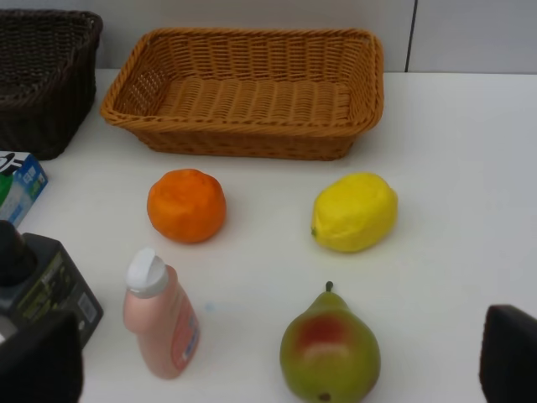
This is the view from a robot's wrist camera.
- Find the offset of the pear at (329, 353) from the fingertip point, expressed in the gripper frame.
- 3.6 cm to the right, then 14.6 cm down, then 17.5 cm forward
